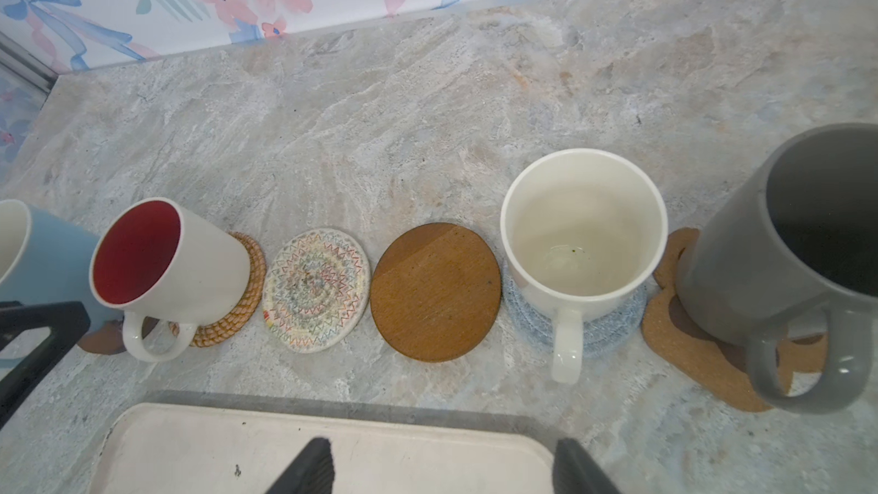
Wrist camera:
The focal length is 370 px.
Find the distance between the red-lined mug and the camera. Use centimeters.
It's roughly 27.1 cm from the lens.

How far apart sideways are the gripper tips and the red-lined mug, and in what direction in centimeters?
About 19.7 cm left.

